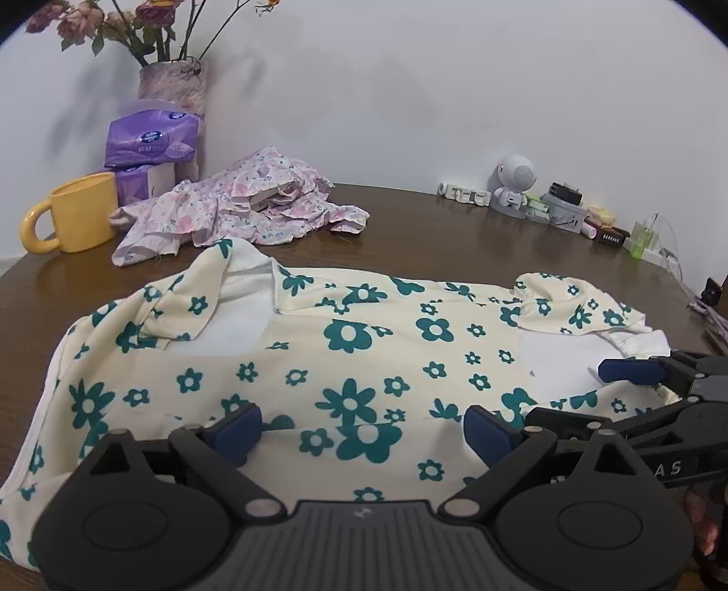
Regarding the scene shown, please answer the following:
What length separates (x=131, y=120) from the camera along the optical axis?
1.030ft

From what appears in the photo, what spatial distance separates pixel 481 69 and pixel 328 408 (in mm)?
712

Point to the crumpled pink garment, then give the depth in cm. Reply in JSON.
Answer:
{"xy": [236, 204], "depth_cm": 34.8}

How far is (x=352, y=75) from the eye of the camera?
19.92 inches

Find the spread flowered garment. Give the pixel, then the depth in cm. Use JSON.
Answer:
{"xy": [318, 354], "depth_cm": 20.5}

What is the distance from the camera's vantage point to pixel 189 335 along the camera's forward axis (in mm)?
200

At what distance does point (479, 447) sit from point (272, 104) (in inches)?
25.70

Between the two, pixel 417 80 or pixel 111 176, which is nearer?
pixel 111 176

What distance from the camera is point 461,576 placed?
4.2cm

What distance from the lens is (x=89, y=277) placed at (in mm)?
250

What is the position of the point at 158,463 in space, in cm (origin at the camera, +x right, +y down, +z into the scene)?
(-6.0, 3.9, 8.0)

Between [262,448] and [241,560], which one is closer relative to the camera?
[241,560]

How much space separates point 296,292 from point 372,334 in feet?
0.220

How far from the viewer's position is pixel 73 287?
0.768 ft

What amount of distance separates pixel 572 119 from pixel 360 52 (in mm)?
509

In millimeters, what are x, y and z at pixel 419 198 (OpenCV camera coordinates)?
(104, -246, 598)

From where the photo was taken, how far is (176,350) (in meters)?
0.191

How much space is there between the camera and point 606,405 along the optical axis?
18.7 cm

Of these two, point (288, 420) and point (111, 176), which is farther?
point (111, 176)
